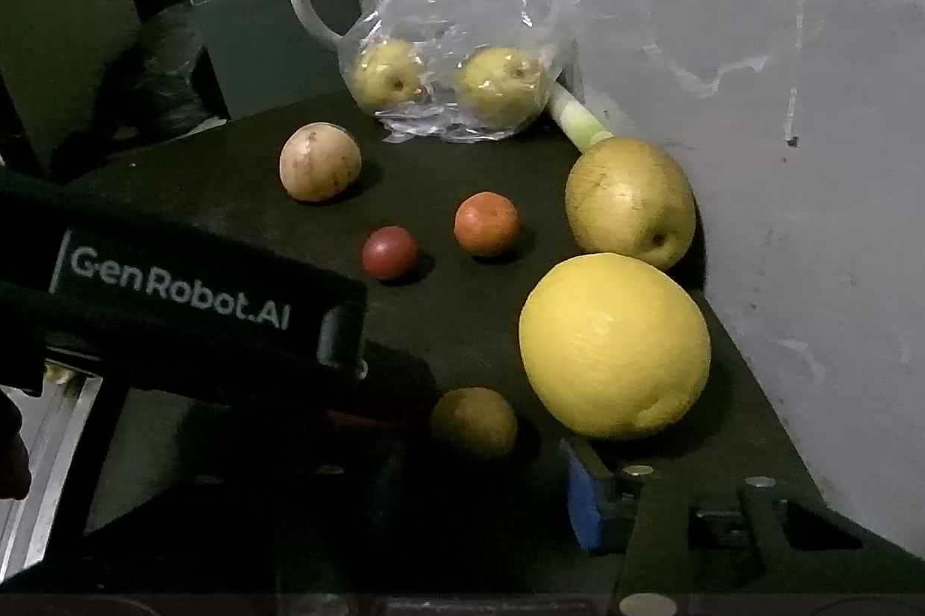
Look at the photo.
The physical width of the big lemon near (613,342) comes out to 5.6 centimeters.
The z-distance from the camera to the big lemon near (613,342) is 15.1 centimeters.
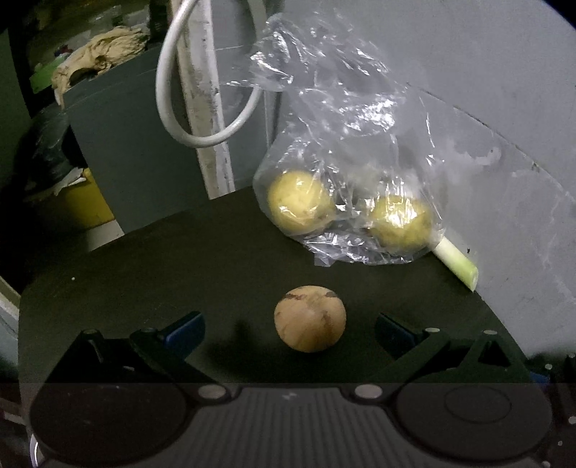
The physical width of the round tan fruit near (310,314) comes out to 5.0 centimeters.
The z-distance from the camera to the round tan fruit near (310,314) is 17.2 centimeters.
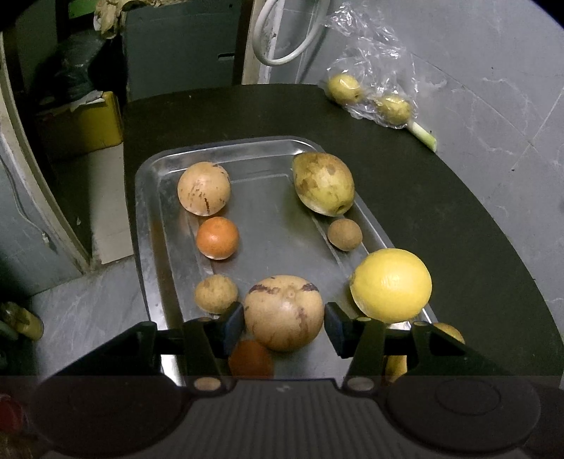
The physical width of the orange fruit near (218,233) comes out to 3.3 centimeters.
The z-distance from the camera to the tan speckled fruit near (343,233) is 21.7 centimeters.
